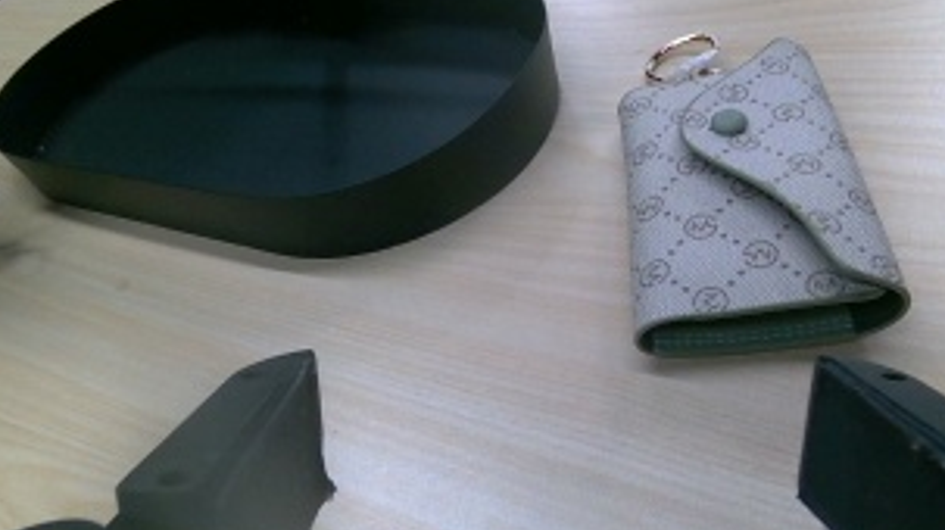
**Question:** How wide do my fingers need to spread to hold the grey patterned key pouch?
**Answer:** 61 millimetres

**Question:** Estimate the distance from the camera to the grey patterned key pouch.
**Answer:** 170 millimetres

